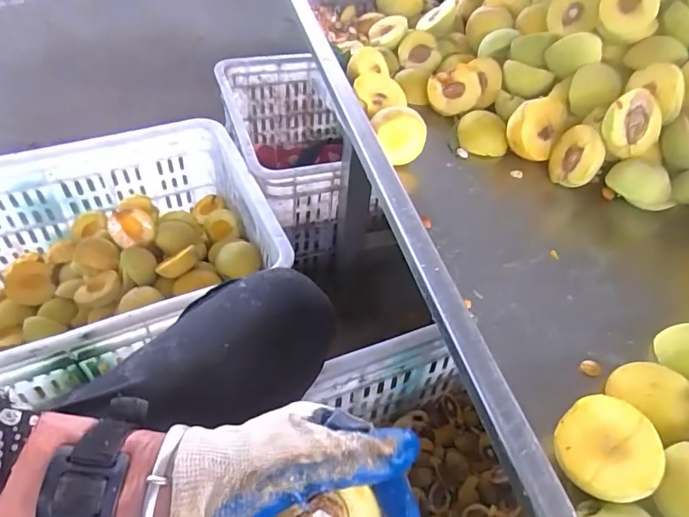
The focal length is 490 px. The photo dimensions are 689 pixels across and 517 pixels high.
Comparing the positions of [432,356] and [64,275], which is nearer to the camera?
[432,356]

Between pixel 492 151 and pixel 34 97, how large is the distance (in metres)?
1.530

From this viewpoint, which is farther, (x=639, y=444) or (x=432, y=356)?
(x=432, y=356)

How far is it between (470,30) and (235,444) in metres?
0.606

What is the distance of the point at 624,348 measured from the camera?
39.8 centimetres

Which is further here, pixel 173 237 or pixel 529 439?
pixel 173 237

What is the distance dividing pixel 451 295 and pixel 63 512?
26.2 cm

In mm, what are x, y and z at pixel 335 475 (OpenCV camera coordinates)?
(-5, 109, 247)

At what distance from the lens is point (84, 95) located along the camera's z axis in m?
1.609

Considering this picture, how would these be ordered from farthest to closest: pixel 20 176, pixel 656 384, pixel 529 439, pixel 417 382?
pixel 20 176 > pixel 417 382 > pixel 656 384 > pixel 529 439

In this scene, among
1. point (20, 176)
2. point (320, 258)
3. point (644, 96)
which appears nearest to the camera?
point (644, 96)

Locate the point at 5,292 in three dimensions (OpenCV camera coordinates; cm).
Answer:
(-50.1, 5.0, 73.3)

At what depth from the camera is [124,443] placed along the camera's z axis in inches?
9.94

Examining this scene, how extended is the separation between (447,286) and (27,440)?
0.270 meters

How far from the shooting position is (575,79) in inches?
21.49

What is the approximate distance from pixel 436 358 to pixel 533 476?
306 millimetres

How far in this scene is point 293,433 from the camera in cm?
25.9

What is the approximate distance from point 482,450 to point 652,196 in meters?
0.373

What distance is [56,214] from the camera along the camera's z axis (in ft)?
2.586

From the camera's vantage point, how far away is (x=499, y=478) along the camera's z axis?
0.608 m

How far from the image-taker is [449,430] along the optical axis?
660 mm

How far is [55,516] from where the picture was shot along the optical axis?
23.3cm

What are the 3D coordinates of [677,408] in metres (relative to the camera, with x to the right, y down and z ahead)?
(0.221, 0.100, 0.323)
